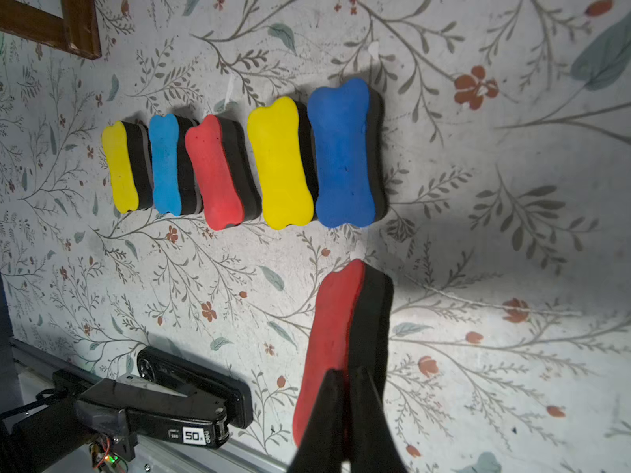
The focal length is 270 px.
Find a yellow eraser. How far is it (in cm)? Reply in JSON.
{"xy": [275, 129], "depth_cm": 15.9}
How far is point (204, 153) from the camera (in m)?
0.186
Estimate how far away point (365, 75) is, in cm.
15.3
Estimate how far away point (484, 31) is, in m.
0.127
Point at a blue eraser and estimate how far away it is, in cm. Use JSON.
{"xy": [344, 109], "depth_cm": 13.7}
